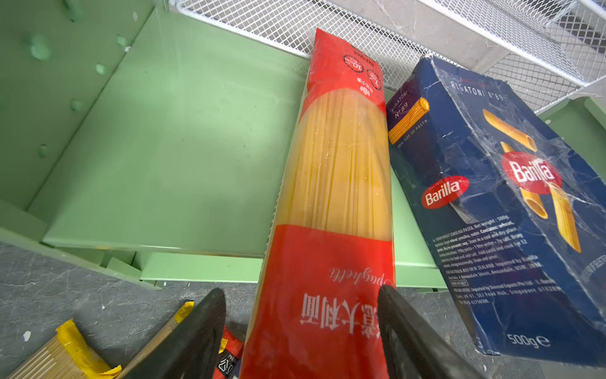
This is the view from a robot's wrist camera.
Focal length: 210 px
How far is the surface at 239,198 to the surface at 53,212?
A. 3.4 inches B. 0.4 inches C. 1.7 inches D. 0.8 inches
A

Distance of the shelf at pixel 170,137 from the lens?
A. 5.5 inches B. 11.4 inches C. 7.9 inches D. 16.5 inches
A

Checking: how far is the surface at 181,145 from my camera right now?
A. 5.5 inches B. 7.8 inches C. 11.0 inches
A

